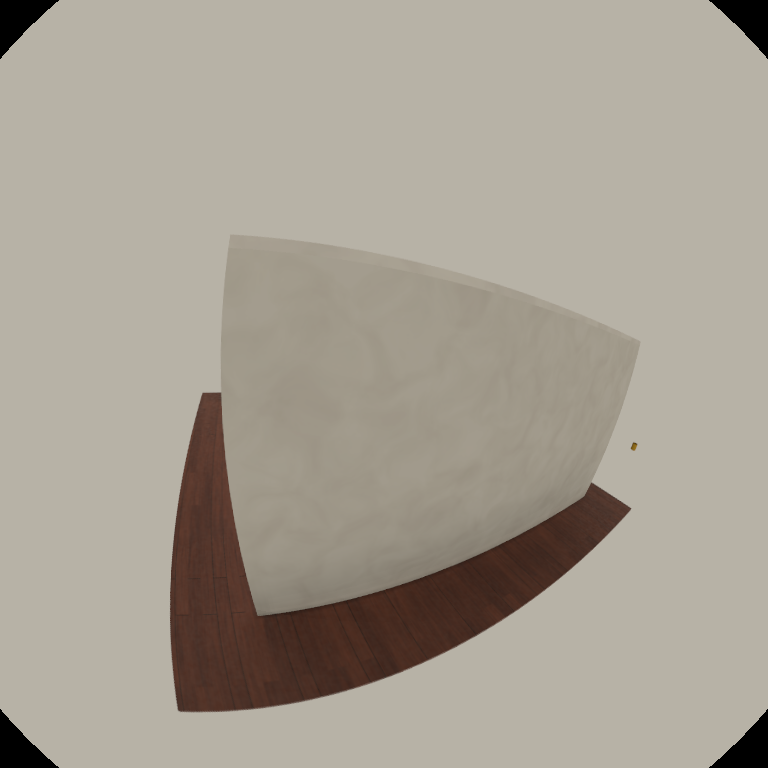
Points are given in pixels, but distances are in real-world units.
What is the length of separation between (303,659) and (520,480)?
8.498 ft

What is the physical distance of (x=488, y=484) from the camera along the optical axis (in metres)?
2.494

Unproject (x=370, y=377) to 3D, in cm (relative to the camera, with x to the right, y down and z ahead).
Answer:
(-7.2, -3.4, 160.8)

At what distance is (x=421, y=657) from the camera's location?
5.734ft

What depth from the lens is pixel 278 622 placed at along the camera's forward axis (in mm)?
1881

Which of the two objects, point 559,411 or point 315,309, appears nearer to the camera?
point 315,309

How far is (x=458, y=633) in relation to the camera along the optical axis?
6.530ft

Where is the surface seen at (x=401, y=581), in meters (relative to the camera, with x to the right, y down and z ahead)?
(0.169, 1.908, 2.500)

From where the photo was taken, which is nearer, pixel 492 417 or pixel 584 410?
pixel 492 417

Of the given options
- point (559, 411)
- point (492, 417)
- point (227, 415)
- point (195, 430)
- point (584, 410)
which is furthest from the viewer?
point (195, 430)

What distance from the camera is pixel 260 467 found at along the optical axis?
1.494 metres

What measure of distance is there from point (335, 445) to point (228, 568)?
198.6 centimetres

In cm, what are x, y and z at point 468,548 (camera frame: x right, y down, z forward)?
(89.8, 174.9, 281.4)

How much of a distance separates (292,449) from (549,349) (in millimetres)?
2096

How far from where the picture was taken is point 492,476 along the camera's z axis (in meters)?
2.476

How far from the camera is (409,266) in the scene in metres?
1.487

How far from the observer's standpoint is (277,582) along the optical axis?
1.834 m

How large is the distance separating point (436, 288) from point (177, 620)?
10.509 feet

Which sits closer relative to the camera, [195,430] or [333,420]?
[333,420]

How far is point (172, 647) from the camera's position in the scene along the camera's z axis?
129.6cm

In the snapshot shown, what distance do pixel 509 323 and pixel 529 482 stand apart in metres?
1.884

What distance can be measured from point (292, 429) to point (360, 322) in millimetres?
648

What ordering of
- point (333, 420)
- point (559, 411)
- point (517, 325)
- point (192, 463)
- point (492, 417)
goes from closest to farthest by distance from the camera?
point (333, 420) → point (517, 325) → point (492, 417) → point (559, 411) → point (192, 463)
